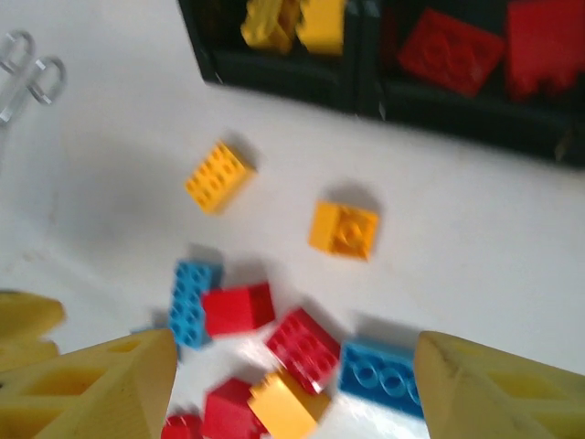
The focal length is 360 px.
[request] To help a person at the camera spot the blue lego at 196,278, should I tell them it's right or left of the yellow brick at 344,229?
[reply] Left
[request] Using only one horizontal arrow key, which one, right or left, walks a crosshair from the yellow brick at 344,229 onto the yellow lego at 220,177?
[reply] Left
